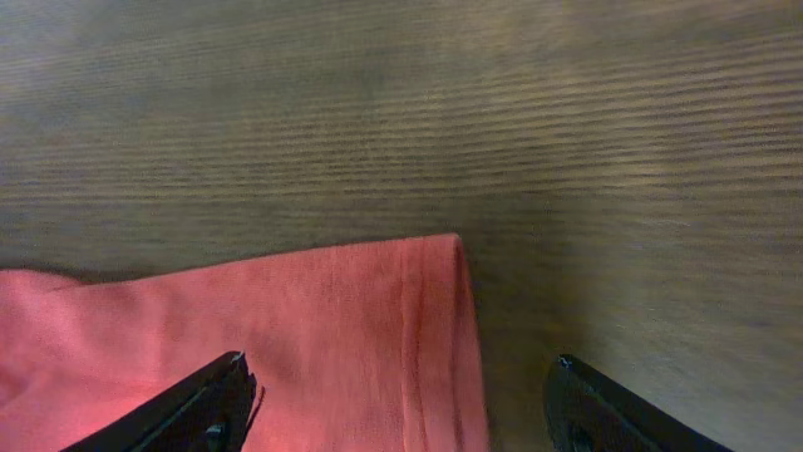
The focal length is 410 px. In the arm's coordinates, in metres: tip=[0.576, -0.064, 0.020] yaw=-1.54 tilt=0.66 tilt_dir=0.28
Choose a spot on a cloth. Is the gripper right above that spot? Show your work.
Cloth: at (346, 318)
Spot straight below the gripper: (413, 361)
Offset right in the picture ≈ -0.020 m
Offset up in the picture ≈ 0.013 m
Picture right, in the arm's axes = (cos(yaw), sin(yaw)) = (cos(-1.54), sin(-1.54)) = (0.031, -1.000)
Picture up, in the arm's axes = (-sin(yaw), cos(yaw)) = (1.000, 0.031)
Move = offset right * picture right + offset up * picture up = -0.020 * (0.031, -1.000) + 0.013 * (1.000, 0.031) = (0.012, 0.020) m
New position = tip + move = (0.576, -0.064) + (0.012, 0.020) = (0.588, -0.044) m
Length of the move = sqrt(0.012^2 + 0.020^2) = 0.023 m
Lined up (within 0.02 m)? 0.023 >= 0.02, so no
